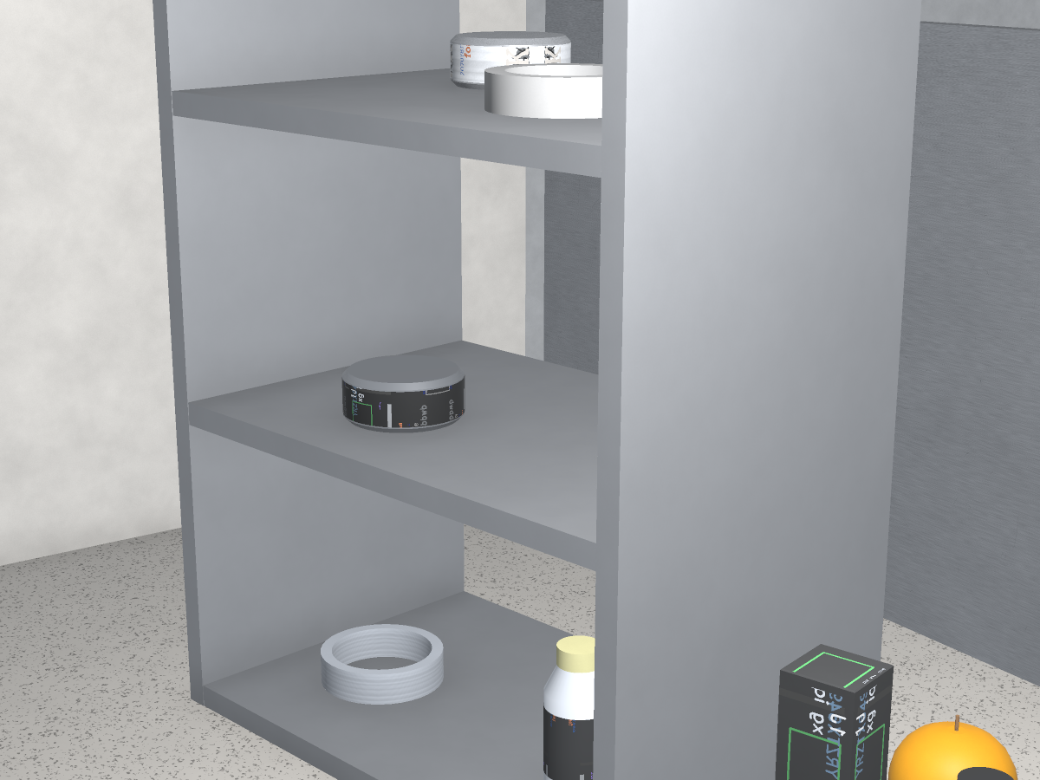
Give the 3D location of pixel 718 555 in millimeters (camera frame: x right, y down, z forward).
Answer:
(117, 98, 1015)

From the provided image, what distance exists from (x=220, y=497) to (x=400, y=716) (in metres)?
0.209

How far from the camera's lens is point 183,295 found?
121.6cm

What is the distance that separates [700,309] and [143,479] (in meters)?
0.835

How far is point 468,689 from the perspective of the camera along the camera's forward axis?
1289mm

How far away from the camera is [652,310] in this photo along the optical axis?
92.9 centimetres

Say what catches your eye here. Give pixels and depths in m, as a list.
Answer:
- bottle [569,711]: 1.104 m

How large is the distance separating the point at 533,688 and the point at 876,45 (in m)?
0.544

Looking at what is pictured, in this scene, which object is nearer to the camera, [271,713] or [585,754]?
[585,754]

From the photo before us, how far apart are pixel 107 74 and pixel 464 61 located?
483mm

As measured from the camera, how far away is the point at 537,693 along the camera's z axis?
4.208ft

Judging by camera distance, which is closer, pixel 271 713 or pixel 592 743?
pixel 592 743

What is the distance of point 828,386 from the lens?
3.487 feet

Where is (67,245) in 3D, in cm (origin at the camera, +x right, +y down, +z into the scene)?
(-40.8, -13.0, 154.8)

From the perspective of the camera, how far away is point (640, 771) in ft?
3.287

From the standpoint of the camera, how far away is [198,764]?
1210 millimetres

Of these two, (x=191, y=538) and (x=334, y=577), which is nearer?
(x=191, y=538)

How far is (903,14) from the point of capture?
3.420 ft
